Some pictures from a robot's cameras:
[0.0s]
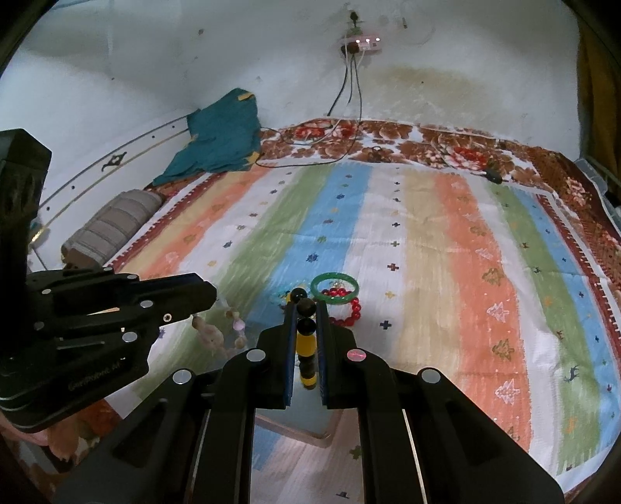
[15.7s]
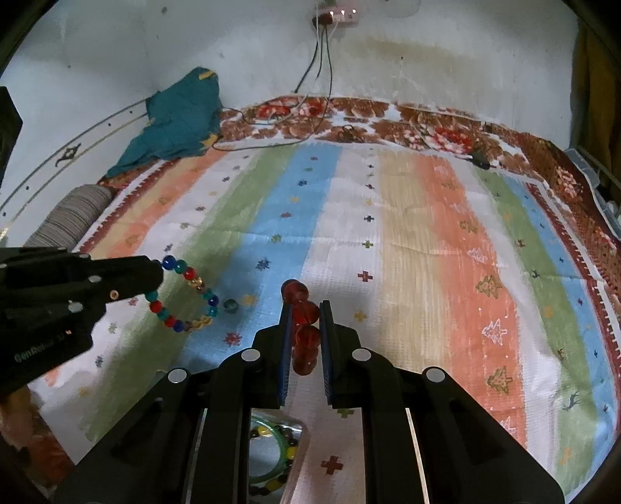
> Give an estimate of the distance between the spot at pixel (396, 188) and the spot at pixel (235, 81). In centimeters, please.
88.8
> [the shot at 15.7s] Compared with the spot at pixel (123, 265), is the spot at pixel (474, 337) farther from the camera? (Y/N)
Y
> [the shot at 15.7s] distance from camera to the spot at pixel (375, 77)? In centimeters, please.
70.5
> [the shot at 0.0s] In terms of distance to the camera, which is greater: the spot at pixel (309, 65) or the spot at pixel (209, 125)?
spot at pixel (209, 125)
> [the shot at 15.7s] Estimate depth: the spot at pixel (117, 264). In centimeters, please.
9.9
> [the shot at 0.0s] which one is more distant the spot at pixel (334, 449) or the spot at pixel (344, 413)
spot at pixel (344, 413)
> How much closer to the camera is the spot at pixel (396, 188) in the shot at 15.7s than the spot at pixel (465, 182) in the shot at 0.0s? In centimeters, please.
13.1
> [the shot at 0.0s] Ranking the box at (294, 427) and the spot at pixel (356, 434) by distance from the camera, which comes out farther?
spot at pixel (356, 434)
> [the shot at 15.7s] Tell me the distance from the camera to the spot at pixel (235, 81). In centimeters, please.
82.2
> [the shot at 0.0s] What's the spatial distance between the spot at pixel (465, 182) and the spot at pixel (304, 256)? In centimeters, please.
54.7
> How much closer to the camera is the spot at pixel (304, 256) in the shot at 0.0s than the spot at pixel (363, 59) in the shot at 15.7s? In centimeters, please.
22.6
